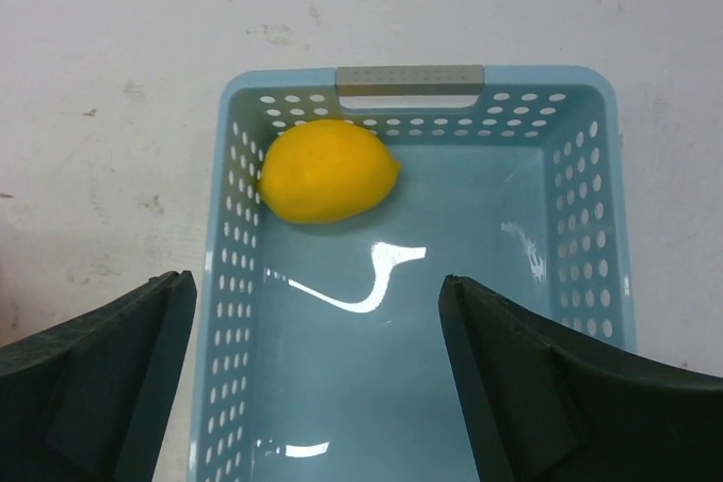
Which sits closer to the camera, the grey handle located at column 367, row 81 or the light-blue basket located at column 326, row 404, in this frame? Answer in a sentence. Between the grey handle located at column 367, row 81 and the light-blue basket located at column 326, row 404, the one more in the foreground is the grey handle.
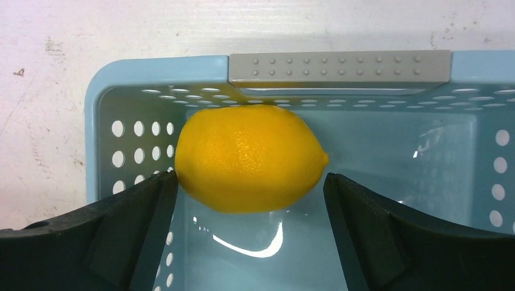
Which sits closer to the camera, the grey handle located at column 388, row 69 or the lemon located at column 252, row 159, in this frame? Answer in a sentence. Between the grey handle located at column 388, row 69 and the lemon located at column 252, row 159, the one more in the foreground is the grey handle.
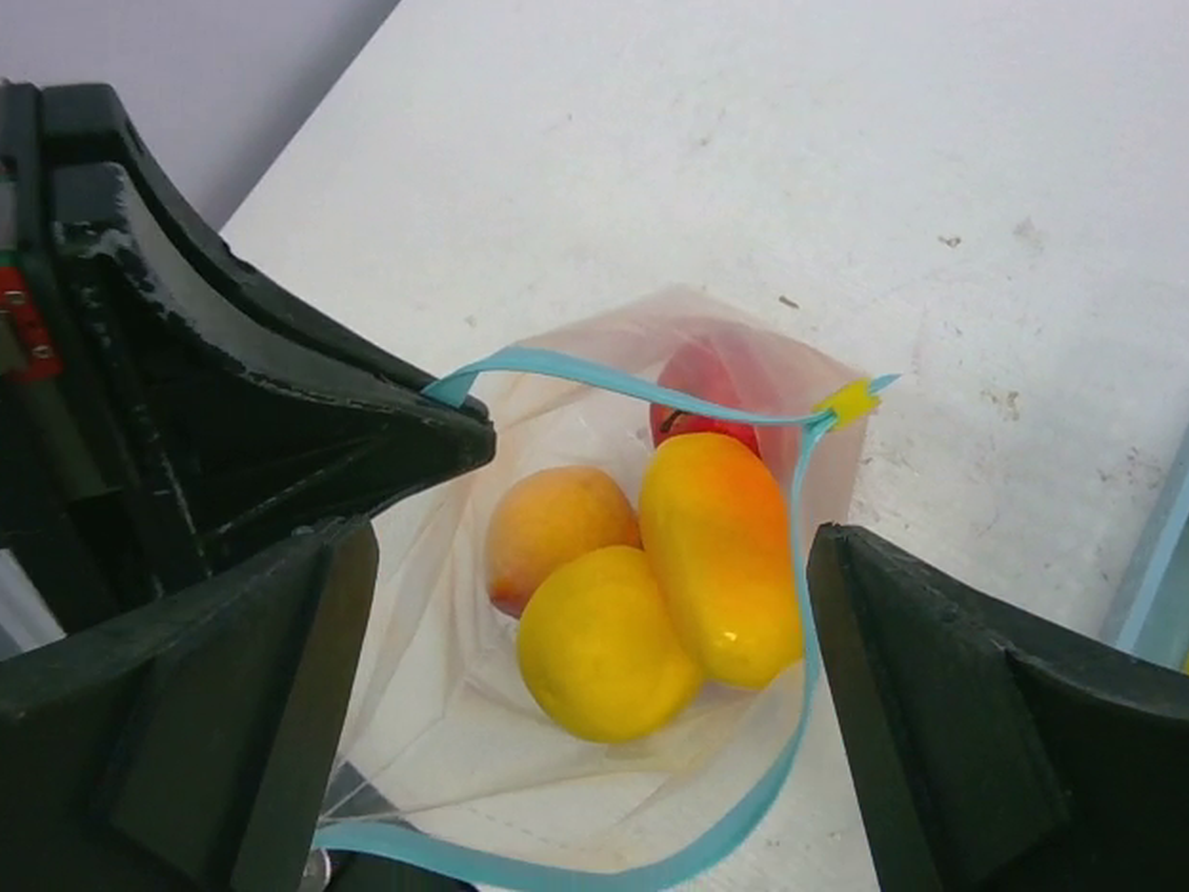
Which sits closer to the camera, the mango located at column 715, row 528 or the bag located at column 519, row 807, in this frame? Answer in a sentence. Between the mango located at column 715, row 528 and the bag located at column 519, row 807, the one more in the foreground is the mango.
